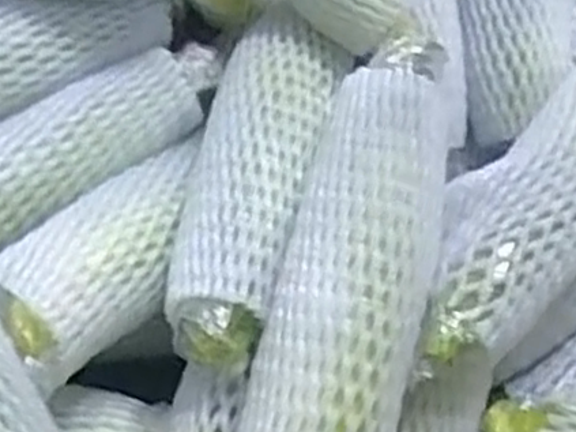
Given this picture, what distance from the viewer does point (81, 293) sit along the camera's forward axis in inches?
17.45

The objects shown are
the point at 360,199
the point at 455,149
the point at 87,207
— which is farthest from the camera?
the point at 455,149

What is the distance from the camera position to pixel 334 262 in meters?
0.418

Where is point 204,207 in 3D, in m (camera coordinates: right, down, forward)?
(-0.040, -0.004, 0.452)

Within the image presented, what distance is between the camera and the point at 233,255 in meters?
0.436

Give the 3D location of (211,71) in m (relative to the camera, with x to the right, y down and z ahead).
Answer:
(-0.044, -0.084, 0.537)

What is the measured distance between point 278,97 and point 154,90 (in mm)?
77

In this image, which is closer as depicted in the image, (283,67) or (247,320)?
(247,320)

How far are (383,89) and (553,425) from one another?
6.96 inches

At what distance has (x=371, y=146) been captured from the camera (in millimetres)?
436

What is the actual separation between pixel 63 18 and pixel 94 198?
0.346 feet

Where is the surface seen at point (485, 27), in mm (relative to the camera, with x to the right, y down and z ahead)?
(115, -110, 535)

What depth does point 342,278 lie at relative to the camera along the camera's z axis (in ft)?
1.362

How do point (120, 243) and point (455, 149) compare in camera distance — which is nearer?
point (120, 243)

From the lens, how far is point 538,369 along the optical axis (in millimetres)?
516

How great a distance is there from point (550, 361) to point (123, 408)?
231mm

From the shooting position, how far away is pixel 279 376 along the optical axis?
412 millimetres

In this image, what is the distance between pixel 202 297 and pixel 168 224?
65 millimetres

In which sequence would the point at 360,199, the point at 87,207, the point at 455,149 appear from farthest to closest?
1. the point at 455,149
2. the point at 87,207
3. the point at 360,199

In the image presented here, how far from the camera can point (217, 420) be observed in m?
0.447

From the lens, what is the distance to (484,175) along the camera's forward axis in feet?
1.496

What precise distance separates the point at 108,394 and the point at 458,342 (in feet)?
0.635

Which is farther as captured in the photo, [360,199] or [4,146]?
[4,146]
